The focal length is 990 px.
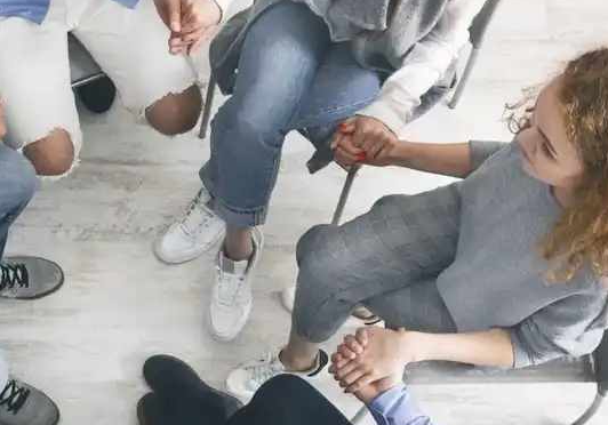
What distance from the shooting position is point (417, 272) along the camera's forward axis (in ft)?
6.36

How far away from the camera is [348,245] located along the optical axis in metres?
1.92

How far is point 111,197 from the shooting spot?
239 cm

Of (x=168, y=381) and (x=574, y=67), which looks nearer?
(x=574, y=67)

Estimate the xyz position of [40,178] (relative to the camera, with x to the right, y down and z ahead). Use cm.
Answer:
(-57, -7, 207)

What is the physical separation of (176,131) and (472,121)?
0.81m

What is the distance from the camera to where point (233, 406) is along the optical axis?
2.16m

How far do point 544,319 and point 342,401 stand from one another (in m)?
0.69

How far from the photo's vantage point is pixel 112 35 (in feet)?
6.94

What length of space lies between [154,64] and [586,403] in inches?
48.9

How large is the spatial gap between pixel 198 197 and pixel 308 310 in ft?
1.61

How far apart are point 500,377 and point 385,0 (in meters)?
0.73

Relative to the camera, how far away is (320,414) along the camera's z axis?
5.90 feet

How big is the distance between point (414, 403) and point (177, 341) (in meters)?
0.73

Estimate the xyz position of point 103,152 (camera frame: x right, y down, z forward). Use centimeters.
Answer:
(-50, -15, 243)

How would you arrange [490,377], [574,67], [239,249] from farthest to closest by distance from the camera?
[239,249], [490,377], [574,67]

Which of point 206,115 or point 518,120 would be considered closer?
point 518,120

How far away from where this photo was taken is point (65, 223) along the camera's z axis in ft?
7.70

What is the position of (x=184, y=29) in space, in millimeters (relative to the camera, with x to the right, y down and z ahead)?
(-245, -376, 2011)

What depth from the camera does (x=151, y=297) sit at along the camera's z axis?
7.61 feet

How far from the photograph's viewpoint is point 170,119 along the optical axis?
7.19ft

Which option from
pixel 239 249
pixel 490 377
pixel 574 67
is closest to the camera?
pixel 574 67

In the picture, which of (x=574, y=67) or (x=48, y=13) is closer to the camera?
(x=574, y=67)
